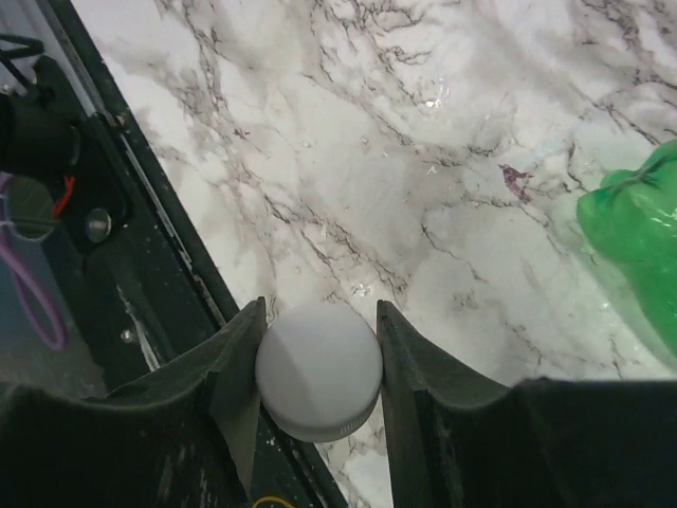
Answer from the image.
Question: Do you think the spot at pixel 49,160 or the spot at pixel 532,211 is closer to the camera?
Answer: spot at pixel 532,211

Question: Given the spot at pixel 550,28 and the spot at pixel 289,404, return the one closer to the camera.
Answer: spot at pixel 289,404

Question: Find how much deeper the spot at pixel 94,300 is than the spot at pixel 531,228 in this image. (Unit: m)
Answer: 0.12

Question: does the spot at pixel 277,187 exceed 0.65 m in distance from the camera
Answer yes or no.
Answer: no

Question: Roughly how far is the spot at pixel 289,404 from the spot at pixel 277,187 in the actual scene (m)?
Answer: 0.22

